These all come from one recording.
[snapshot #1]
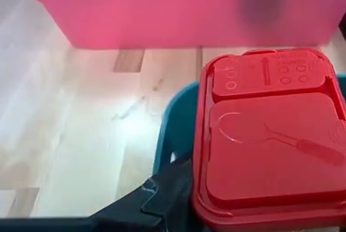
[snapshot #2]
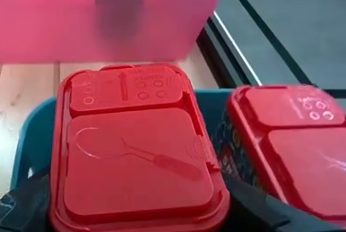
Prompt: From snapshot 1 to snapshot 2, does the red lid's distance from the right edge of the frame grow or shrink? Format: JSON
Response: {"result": "grow"}

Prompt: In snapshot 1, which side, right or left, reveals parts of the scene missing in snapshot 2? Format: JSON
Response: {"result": "left"}

